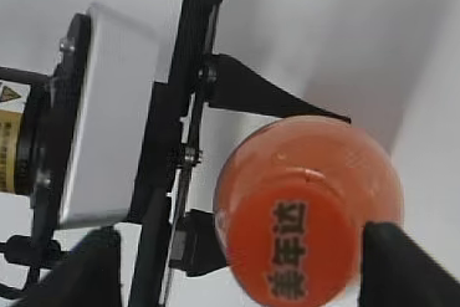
L/R of the orange cap seen at <291, 233> w.r.t. gripper ... Right.
TCP advance needed to reach the bottle seen at <302, 185> ... 1.9 centimetres.
L/R offset from the gripper to the bottle seen at <302, 185> ... Right by 1.4 centimetres.
